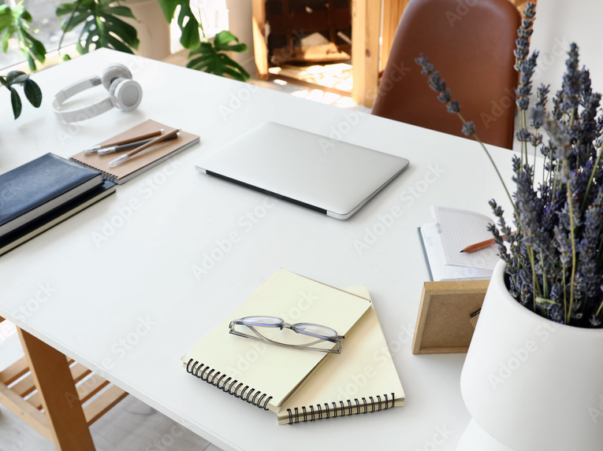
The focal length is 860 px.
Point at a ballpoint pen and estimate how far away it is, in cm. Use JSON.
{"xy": [126, 146], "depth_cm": 140.6}
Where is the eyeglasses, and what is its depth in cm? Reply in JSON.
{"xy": [294, 327], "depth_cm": 103.7}
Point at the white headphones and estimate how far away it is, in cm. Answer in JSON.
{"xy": [113, 86], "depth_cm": 153.7}
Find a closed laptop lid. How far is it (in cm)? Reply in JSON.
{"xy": [305, 168], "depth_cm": 131.8}
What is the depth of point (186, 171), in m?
1.367
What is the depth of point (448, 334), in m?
1.018
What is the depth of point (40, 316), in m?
1.094
